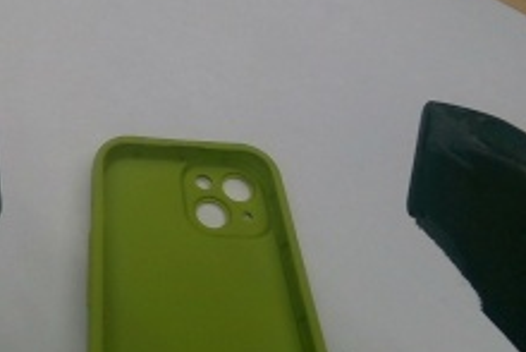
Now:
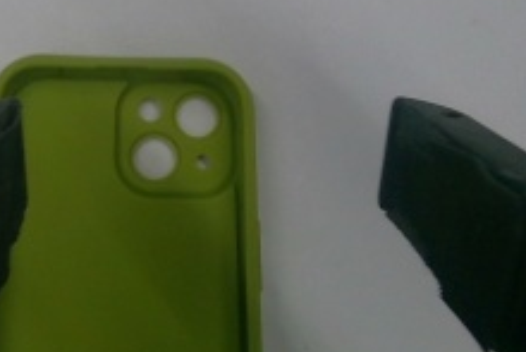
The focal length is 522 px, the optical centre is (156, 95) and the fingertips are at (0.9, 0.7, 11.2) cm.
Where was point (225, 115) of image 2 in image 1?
[259, 188]
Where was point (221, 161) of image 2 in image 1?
[262, 215]
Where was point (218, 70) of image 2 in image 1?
[254, 152]
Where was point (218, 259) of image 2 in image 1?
[273, 284]
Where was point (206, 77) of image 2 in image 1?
[245, 159]
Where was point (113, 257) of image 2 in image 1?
[192, 281]
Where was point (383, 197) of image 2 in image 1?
[413, 204]
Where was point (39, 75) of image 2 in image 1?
[122, 155]
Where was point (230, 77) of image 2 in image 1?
[263, 158]
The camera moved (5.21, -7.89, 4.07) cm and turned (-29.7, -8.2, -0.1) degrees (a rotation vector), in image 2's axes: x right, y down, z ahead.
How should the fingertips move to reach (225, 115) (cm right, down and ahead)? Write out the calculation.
Match in image 1: (259, 188)
Lens distortion: small
With the camera's turn undone = (259, 188) rotated by (29.7, 8.2, 0.1) degrees = (348, -93)
Disparity in y = -93 - 115 = -208 px
Pixels from centre = -93 - 95 = -188 px
Depth = (focal length × move down - pixels from centre × move ahead) / disparity = (522 × (-7.89) - (-188) × 4.07) / (-208) = (-4118.58 - (-765.16)) / (-208) = -3353.42 / (-208) = 16.1 cm
Right of the camera = (x - centre x) × depth / focal length = (225 - 156) × 16.1 / 522 = 2.1 cm
Down from the camera = (y - centre y) × depth / focal length = (115 - 95) × 16.1 / 522 = 0.6 cm
From the fingertips = (right, down, depth) - fingertips = (2.1, 0.6, 16.1) - (0.9, 0.7, 11.2) = (1.2, -0.1, 4.9) cm
Between the fingers? no
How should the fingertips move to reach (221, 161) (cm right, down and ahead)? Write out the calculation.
Match in image 1: (262, 215)
Lens distortion: small
With the camera's turn undone = (262, 215) rotated by (29.7, 8.2, 0.1) degrees = (347, -63)
Disparity in y = -63 - 161 = -224 px
Pixels from centre = -63 - 95 = -158 px
Depth = (focal length × move down - pixels from centre × move ahead) / disparity = (522 × (-7.89) - (-158) × 4.07) / (-224) = (-4118.58 - (-643.06)) / (-224) = -3475.52 / (-224) = 15.5 cm
Right of the camera = (x - centre x) × depth / focal length = (221 - 156) × 15.5 / 522 = 1.9 cm
Down from the camera = (y - centre y) × depth / focal length = (161 - 95) × 15.5 / 522 = 2.0 cm
From the fingertips = (right, down, depth) - fingertips = (1.9, 2.0, 15.5) - (0.9, 0.7, 11.2) = (1.0, 1.3, 4.3) cm
Between the fingers? no
